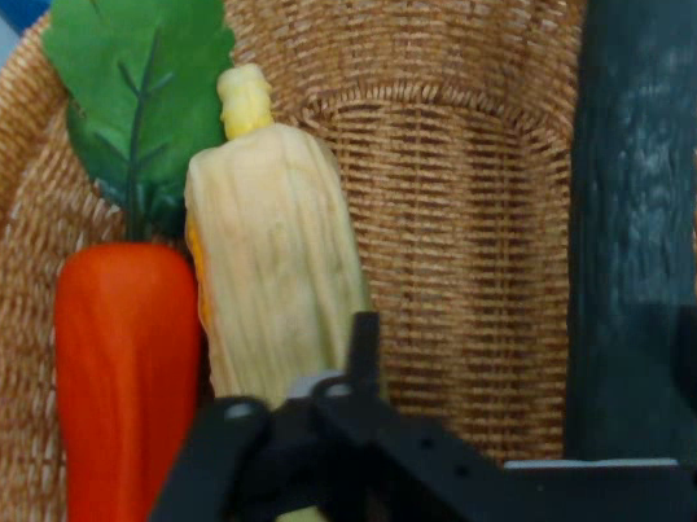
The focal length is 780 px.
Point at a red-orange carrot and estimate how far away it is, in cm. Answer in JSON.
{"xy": [123, 382], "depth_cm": 23.4}
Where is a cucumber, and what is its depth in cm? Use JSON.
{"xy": [632, 201], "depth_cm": 17.8}
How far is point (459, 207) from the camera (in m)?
0.292
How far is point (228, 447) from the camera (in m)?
0.122
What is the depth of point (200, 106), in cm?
25.7
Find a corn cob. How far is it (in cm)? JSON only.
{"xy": [270, 279], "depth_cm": 23.0}
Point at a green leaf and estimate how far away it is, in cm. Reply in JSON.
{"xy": [134, 70], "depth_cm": 24.2}
